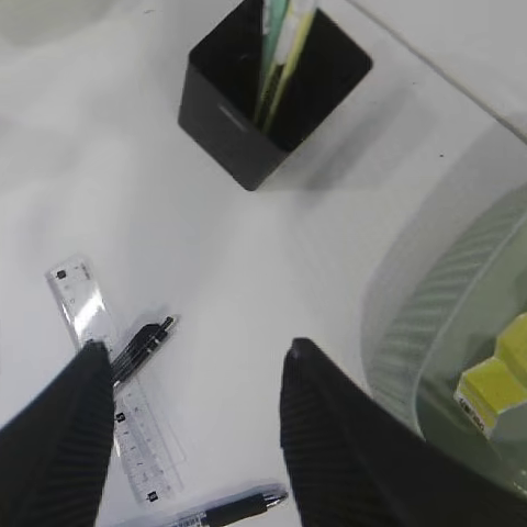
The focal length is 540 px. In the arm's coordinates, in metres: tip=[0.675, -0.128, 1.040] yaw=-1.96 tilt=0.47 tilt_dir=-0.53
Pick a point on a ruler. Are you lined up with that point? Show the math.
Ruler: pixel (143, 449)
Where the gripper would land: (161, 294)
Offset right in the image ≈ -0.012 m
Offset up in the image ≈ -0.099 m
Image right, in the arm's axes = (cos(yaw), sin(yaw)) = (cos(-1.96), sin(-1.96)) = (-0.379, -0.925)
Image up, in the arm's axes = (-sin(yaw), cos(yaw)) = (0.925, -0.379)
Move = offset right × image right + offset up × image up = -0.012 × (-0.379, -0.925) + (-0.099) × (0.925, -0.379) = (-0.087, 0.049) m
New position = tip + move = (0.675, -0.128) + (-0.087, 0.049) = (0.588, -0.079) m
Length of the move = √((-0.087)² + 0.049²) = 0.100 m
Lined up (within 0.02 m)? 0.100 ≥ 0.02, so no
